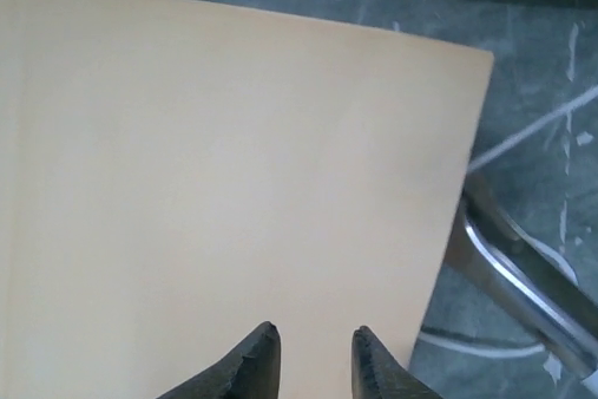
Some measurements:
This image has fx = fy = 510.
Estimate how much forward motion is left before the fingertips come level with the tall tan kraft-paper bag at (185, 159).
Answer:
4.1 in ahead.
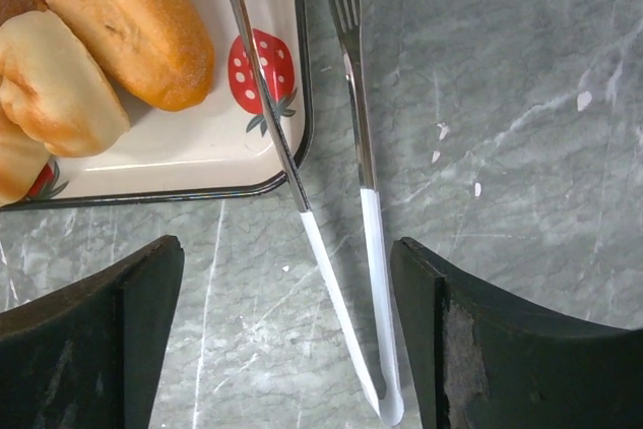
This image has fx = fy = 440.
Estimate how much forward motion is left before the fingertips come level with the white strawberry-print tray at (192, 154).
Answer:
4.7 in ahead.
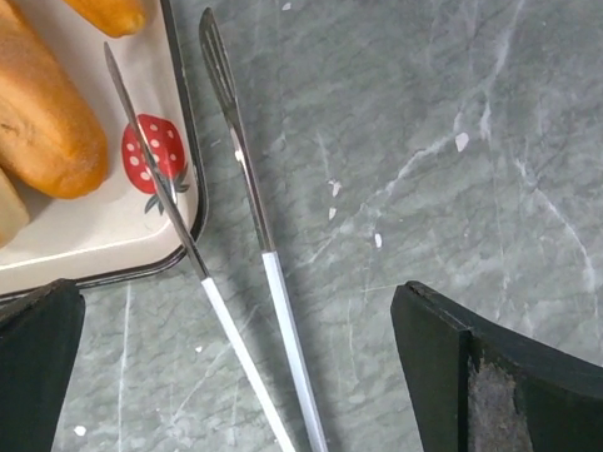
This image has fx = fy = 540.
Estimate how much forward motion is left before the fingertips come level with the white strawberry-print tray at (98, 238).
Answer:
5.4 in ahead.
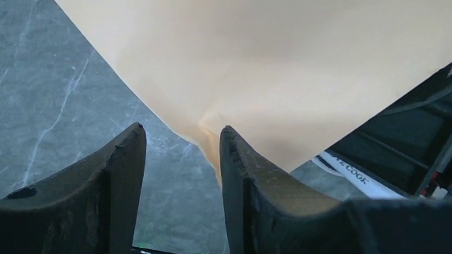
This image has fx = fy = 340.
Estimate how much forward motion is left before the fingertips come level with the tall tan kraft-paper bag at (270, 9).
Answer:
3.7 in ahead.
